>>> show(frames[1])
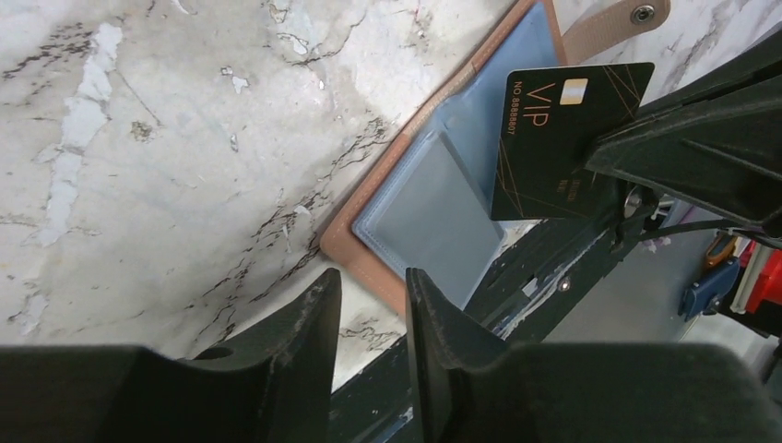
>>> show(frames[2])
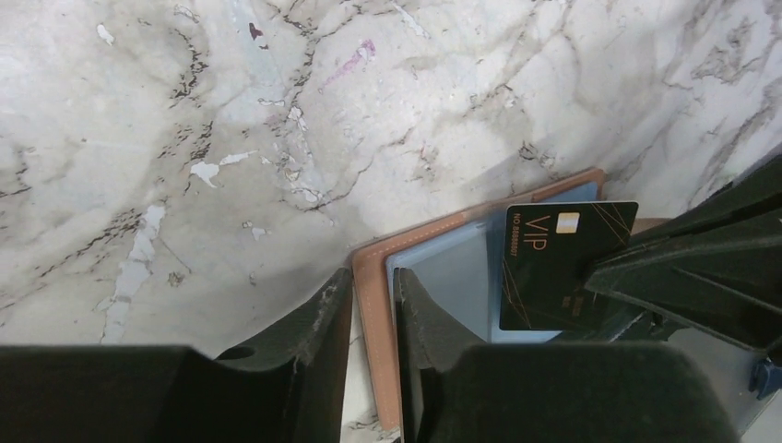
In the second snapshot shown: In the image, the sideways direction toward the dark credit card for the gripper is right.
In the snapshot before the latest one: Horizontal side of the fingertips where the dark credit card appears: right
